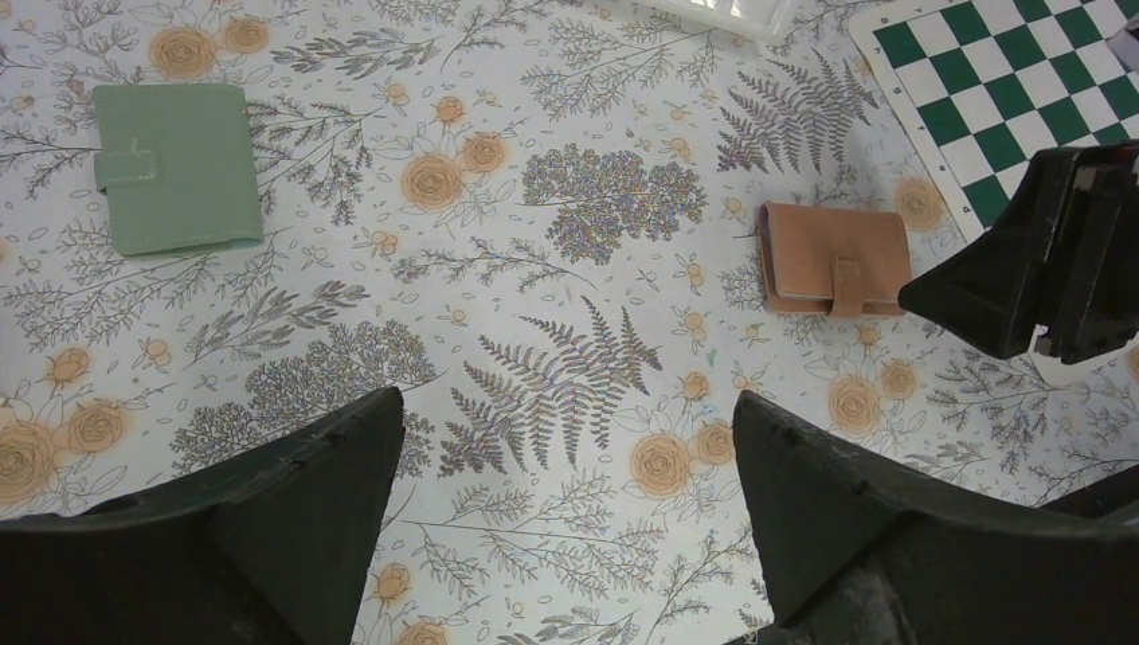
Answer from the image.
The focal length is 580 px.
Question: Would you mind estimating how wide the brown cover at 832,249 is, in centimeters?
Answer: about 7.5 centimeters

